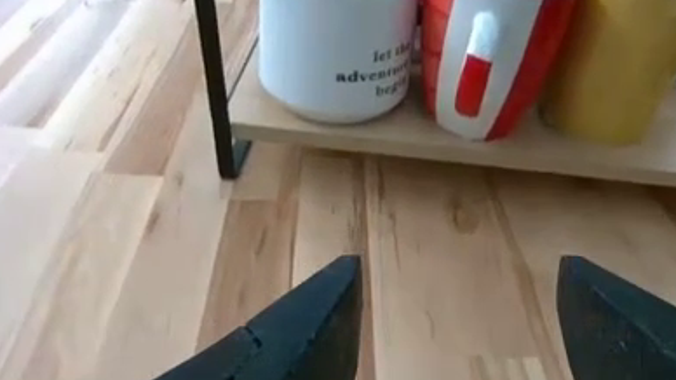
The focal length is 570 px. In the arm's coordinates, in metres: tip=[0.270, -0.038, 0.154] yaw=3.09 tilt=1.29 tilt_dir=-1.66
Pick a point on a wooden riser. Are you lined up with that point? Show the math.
Wooden riser: at (675, 145)
Spot straight below the gripper: below the image
Gap right in the image ~ 0.193 m
Gap up in the image ~ 0.267 m
Image right, in the arm's axes = (cos(yaw), sin(yaw)) = (cos(3.09), sin(3.09)) = (-0.999, 0.052)
Image up, in the arm's axes = (-sin(yaw), cos(yaw)) = (-0.052, -0.999)
Move = gap right * image right + gap up * image up = 0.193 * (-0.999, 0.052) + 0.267 * (-0.052, -0.999) = (-0.207, -0.257) m
New position = tip + move = (0.270, -0.038) + (-0.207, -0.257) = (0.063, -0.295) m
Distance to move = sqrt((-0.207)**2 + (-0.257)**2) = 0.330 m
Lined up (within 0.02 m)? 0.330 >= 0.02, so no
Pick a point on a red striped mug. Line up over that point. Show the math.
Red striped mug: at (492, 37)
Spot straight below the gripper: below the image
Gap right in the image ~ 0.033 m
Gap up in the image ~ 0.208 m
Image right, in the arm's axes = (cos(yaw), sin(yaw)) = (cos(3.09), sin(3.09)) = (-0.999, 0.052)
Image up, in the arm's axes = (-sin(yaw), cos(yaw)) = (-0.052, -0.999)
Move = gap right * image right + gap up * image up = 0.033 * (-0.999, 0.052) + 0.208 * (-0.052, -0.999) = (-0.044, -0.206) m
New position = tip + move = (0.270, -0.038) + (-0.044, -0.206) = (0.226, -0.244) m
Distance to move = sqrt((-0.044)**2 + (-0.206)**2) = 0.211 m
Lined up to begin with (within 0.02 m)? 0.211 >= 0.02, so no
